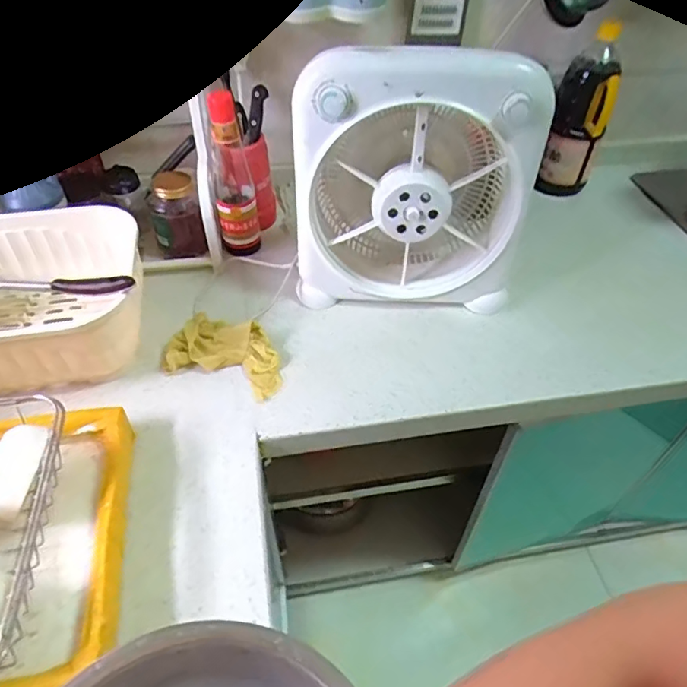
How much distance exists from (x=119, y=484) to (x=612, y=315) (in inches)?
43.85

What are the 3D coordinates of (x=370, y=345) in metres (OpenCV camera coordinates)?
(0.040, 0.003, 0.785)

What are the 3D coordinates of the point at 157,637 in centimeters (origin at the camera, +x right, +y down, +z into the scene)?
(-15.2, 24.0, 43.5)

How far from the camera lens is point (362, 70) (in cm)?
62.4

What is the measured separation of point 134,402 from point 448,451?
55.1 centimetres

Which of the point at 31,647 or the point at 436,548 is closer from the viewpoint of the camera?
the point at 31,647

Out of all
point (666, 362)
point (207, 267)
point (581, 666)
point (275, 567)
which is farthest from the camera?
point (666, 362)

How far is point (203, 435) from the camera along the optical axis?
67.6 cm

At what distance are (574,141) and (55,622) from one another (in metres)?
1.066

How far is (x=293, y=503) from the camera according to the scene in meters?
1.073

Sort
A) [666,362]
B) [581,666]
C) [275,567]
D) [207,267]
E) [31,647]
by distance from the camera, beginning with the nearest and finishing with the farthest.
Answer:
[581,666] → [31,647] → [207,267] → [275,567] → [666,362]

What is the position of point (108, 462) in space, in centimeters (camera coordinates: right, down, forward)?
(-26.0, 13.1, 59.0)

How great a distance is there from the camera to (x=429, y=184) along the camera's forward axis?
698 mm

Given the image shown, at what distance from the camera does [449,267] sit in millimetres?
812

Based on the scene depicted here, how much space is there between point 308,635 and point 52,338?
2.997 feet

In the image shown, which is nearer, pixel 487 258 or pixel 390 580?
pixel 487 258

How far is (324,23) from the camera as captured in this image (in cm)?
85.2

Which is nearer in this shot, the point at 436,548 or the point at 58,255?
the point at 58,255

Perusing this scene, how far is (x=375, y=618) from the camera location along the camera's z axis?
123.5cm

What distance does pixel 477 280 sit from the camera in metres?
0.812

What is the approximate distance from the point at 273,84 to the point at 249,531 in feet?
2.518

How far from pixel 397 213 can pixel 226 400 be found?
0.340 metres

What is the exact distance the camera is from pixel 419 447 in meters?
0.988
